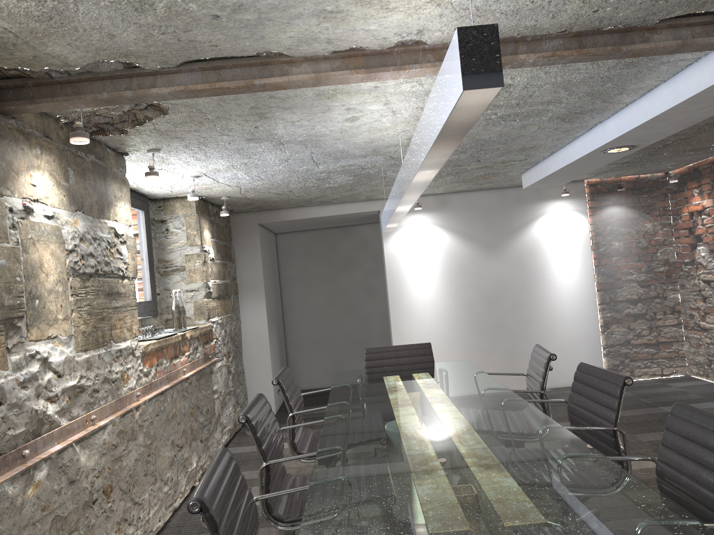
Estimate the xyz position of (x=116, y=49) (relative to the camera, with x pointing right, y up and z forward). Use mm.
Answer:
(-793, 721, 2041)

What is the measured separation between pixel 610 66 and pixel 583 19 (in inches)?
25.8

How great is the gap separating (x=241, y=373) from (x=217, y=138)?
3480 millimetres

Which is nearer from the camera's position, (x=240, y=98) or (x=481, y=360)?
(x=240, y=98)

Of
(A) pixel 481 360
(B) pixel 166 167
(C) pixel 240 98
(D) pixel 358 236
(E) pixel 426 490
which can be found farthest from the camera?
(D) pixel 358 236

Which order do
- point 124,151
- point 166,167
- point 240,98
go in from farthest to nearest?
point 166,167, point 124,151, point 240,98

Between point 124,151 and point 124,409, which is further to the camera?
point 124,151

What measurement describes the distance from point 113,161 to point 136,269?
2.02 feet

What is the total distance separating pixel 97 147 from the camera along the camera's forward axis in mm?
3134

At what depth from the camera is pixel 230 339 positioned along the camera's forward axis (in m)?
5.86

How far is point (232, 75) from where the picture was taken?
229 cm

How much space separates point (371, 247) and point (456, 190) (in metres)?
1.80

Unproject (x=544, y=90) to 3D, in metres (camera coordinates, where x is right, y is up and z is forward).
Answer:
(0.91, 0.86, 2.99)

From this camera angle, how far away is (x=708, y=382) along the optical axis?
4.53 metres

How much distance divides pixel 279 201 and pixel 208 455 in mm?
2463

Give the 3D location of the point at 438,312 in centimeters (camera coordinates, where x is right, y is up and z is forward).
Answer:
(85, -47, 650)

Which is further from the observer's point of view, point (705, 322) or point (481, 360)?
point (481, 360)

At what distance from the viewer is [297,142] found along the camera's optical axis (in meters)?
3.60

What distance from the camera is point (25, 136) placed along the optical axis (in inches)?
95.7

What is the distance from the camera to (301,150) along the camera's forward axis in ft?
12.6

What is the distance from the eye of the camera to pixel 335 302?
7862 millimetres

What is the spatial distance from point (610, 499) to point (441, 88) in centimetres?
109

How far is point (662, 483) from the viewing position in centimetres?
193
